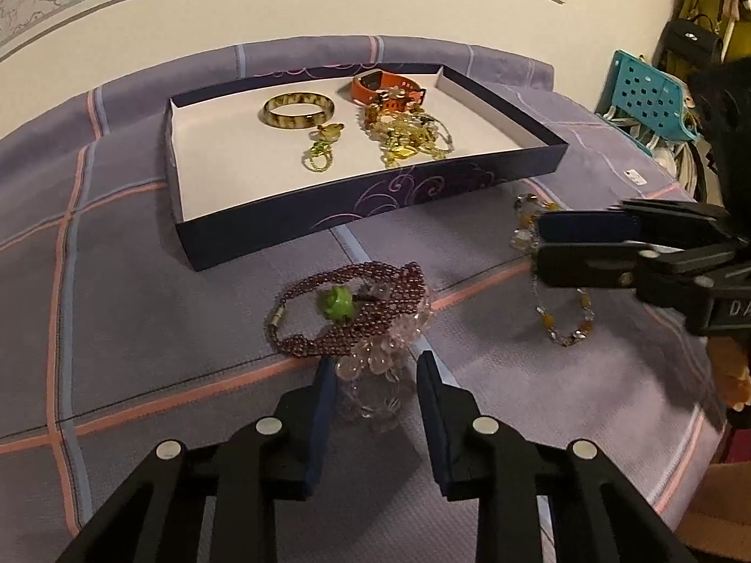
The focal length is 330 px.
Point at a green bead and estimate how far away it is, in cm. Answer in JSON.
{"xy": [334, 301], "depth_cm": 14.0}
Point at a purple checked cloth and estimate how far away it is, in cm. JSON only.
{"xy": [107, 380], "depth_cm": 10.7}
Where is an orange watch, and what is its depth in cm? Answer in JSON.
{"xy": [380, 80], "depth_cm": 30.2}
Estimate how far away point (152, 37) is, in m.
0.22
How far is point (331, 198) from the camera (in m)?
0.16
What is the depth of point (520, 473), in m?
0.06
